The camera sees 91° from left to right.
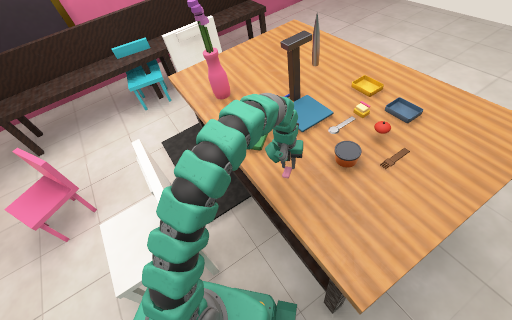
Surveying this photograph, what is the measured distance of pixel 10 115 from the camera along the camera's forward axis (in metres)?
2.290

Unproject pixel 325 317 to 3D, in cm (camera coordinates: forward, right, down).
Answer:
(138.4, 37.7, 85.5)

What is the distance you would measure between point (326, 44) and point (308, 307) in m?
1.632

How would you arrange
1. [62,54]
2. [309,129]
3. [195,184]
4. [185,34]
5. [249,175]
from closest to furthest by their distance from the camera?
1. [195,184]
2. [249,175]
3. [309,129]
4. [185,34]
5. [62,54]

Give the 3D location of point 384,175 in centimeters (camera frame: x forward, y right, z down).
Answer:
(100.6, 50.7, 6.1)

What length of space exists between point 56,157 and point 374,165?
9.665ft

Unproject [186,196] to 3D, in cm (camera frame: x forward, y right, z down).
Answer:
(46.5, -12.7, 6.7)

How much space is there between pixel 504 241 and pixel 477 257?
20.5 cm

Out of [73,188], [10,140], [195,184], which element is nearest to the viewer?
[195,184]

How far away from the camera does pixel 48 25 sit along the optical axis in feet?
8.778

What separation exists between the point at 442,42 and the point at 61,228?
163.78 inches

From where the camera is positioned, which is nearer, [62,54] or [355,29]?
[62,54]

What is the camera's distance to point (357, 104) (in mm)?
1288

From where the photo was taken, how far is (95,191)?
221.3 centimetres

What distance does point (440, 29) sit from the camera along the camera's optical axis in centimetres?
302.5

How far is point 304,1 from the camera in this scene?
4.162m

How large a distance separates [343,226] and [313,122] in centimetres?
52.9

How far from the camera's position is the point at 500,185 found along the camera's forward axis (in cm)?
90.9

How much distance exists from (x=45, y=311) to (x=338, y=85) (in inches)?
89.73

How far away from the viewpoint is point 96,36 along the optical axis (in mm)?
2579

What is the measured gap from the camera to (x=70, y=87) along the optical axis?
95.73 inches

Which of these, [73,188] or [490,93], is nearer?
[73,188]

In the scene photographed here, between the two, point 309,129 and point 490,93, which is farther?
point 490,93
